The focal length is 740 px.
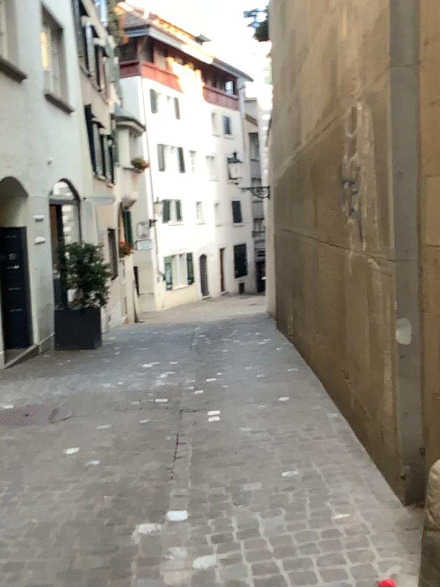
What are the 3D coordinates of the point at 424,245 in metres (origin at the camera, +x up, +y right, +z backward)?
(0.21, 0.89, -3.18)

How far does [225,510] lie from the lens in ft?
11.7

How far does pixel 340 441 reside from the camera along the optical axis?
457 cm

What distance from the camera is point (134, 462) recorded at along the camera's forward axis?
4422 millimetres

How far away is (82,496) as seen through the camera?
3857mm

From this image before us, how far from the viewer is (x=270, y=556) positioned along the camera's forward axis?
3.03m

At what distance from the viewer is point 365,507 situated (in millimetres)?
3440

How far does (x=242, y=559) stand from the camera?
9.92 feet

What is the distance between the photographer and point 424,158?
3134mm

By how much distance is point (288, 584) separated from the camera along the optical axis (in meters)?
2.79

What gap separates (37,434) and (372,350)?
2372 millimetres

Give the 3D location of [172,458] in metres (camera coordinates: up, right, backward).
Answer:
(-0.97, -0.28, -4.47)

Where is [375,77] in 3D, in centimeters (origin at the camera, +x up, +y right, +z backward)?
(114, 83, -382)
